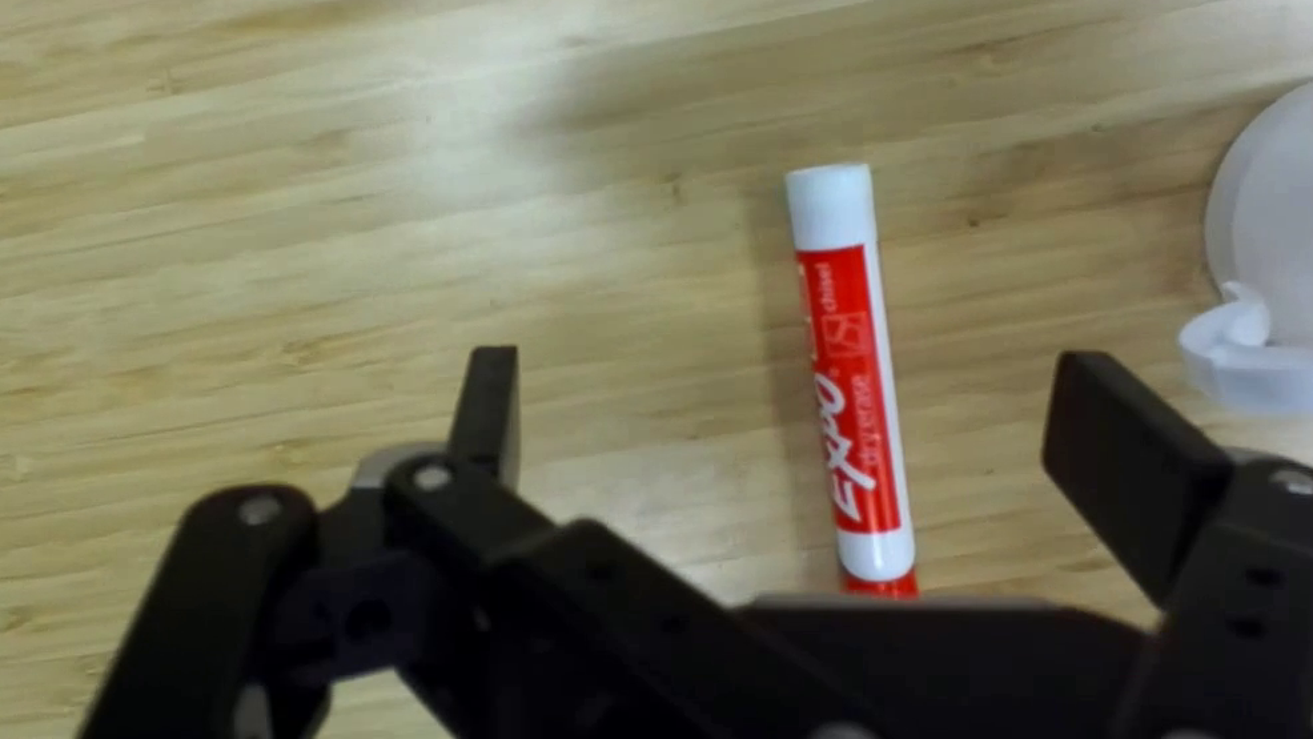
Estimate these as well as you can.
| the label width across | 0.6 in |
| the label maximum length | 2.5 in |
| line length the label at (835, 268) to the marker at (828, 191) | 0.6 in |
